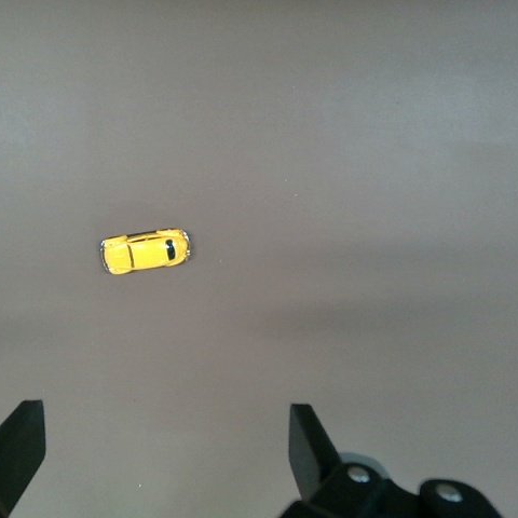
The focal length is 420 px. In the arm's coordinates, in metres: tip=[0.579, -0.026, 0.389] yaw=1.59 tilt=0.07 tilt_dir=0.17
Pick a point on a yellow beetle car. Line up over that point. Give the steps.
Yellow beetle car: at (165, 247)
Where the gripper would land: (183, 253)
Error right in the image ≈ -0.021 m
Error up in the image ≈ 0.010 m
Image right, in the arm's axes = (cos(yaw), sin(yaw)) = (cos(1.59), sin(1.59)) = (-0.019, 1.000)
Image up, in the arm's axes = (-sin(yaw), cos(yaw)) = (-1.000, -0.019)
Move = error right × image right + error up × image up = -0.021 × (-0.019, 1.000) + 0.010 × (-1.000, -0.019) = (-0.010, -0.021) m
New position = tip + move = (0.579, -0.026) + (-0.010, -0.021) = (0.569, -0.047) m
Distance to move = √((-0.010)² + (-0.021)²) = 0.023 m
Lined up before moving (within 0.02 m)? 0.023 ≥ 0.02, so no
